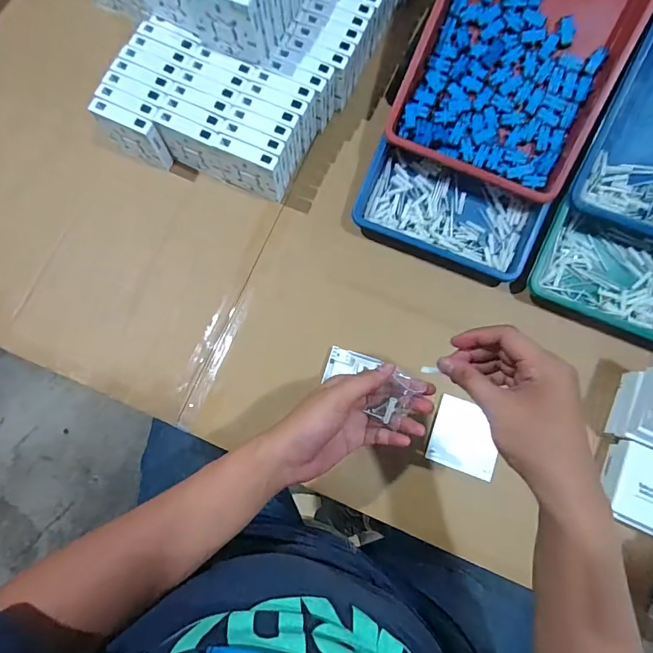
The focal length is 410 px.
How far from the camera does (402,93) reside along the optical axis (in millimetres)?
535

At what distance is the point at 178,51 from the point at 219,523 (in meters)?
0.58

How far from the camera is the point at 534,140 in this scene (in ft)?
1.76

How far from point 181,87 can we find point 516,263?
0.50 meters

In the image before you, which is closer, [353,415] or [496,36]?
[353,415]

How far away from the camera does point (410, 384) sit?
15.93 inches

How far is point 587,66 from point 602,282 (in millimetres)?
270

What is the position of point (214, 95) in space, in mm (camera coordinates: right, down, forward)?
(-145, -300, 537)

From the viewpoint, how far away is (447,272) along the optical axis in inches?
24.13

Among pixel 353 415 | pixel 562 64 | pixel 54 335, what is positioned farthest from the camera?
pixel 54 335

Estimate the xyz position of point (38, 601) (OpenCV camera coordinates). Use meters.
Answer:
(-0.221, 0.211, 0.318)

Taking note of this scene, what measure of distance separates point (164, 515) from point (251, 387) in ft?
0.78

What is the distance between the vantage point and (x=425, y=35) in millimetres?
516

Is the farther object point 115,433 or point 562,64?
point 115,433

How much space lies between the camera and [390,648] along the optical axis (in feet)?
0.97

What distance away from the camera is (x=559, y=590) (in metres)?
0.30

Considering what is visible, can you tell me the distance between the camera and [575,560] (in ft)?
0.96

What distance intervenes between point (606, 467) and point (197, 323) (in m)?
0.56

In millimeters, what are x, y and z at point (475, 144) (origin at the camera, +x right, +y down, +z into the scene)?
(195, -239, 545)

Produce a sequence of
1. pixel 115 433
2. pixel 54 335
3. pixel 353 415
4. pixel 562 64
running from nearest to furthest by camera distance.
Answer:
pixel 353 415 → pixel 562 64 → pixel 54 335 → pixel 115 433

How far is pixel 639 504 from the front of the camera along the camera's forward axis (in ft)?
1.59

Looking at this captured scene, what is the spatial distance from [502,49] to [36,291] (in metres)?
0.70

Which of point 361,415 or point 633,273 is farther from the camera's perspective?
point 633,273
